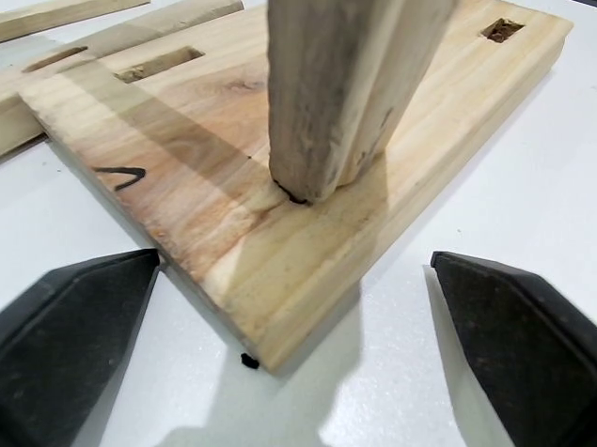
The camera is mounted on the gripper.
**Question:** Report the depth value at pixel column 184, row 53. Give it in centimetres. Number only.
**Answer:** 14.1

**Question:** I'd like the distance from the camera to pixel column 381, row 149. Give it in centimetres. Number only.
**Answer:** 9.4

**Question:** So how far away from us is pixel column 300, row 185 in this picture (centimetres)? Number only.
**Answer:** 7.9

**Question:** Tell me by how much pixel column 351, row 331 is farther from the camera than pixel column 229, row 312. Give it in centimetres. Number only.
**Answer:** 2.3

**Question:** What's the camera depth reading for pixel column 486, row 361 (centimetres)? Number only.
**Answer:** 6.9

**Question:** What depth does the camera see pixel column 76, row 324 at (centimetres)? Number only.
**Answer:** 6.2

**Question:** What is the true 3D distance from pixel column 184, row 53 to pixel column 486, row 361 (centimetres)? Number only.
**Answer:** 16.9

